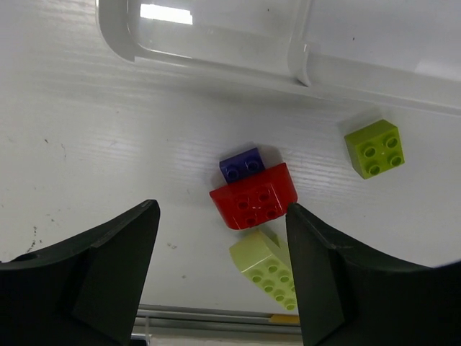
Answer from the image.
(1) If this photo were flipped upside down, would the red lego at column 248, row 202 appear above the yellow-green studded plastic brick at column 373, row 145?
Solution: yes
(2) If the yellow-green studded plastic brick at column 373, row 145 is struck on the side facing toward the red lego at column 248, row 202, which way does it get knocked from the camera's view, right or left?
Solution: right
(3) Of the right or left border of the picture, which does the yellow-green studded plastic brick at column 373, row 145 sit away from?
Solution: left
